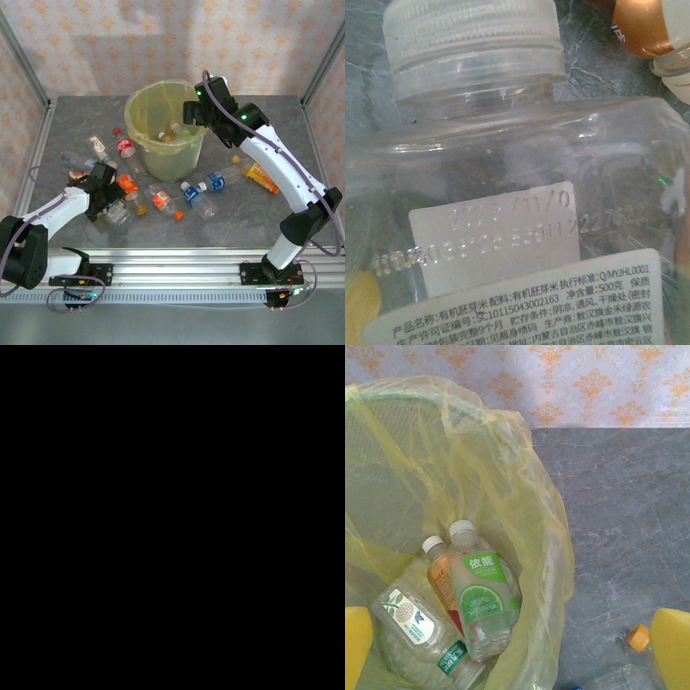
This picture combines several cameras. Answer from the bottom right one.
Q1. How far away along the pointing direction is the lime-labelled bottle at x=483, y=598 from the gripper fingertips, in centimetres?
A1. 15 centimetres in the pointing direction.

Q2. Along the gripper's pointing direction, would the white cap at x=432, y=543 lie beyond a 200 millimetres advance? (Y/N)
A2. Y

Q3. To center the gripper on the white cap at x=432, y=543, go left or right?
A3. Left, as far as I can tell.

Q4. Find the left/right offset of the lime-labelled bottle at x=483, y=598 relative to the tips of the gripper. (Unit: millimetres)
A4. Probably 27 millimetres left.

